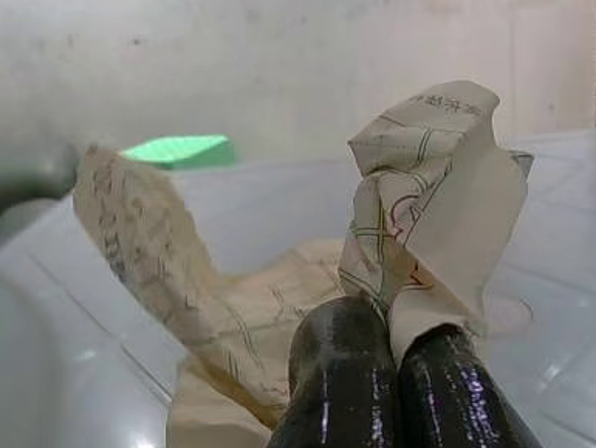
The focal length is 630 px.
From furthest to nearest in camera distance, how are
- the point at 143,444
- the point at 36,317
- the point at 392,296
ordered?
the point at 36,317 > the point at 143,444 > the point at 392,296

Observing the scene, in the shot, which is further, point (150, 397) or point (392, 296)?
point (150, 397)

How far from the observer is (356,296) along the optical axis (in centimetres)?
10.6

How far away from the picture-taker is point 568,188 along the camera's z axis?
53.0 cm

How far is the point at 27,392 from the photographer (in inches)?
13.27

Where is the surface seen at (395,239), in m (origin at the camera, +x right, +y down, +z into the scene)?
(0.016, 0.003, 0.100)

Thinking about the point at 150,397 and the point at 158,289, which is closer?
the point at 158,289

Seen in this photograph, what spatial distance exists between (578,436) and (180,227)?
0.622 feet

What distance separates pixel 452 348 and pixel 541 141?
2.168 feet

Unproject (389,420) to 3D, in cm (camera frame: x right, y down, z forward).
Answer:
(1.0, 2.2, 6.8)

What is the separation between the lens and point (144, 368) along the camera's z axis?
1.127ft

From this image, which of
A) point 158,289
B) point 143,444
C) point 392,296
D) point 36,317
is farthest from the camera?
point 36,317

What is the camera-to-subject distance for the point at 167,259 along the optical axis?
139 millimetres

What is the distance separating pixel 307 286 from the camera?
0.466 feet

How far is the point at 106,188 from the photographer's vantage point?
0.147m

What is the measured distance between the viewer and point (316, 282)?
0.142 metres

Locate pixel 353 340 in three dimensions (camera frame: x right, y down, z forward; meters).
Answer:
(0.007, 0.015, 0.080)

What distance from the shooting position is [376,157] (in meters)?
0.115

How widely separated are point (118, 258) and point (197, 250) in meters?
0.017

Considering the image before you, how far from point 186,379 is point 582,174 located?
0.527 m

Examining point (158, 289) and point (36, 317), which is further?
point (36, 317)

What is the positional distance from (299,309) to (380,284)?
3.4 centimetres

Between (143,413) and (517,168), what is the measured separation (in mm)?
238
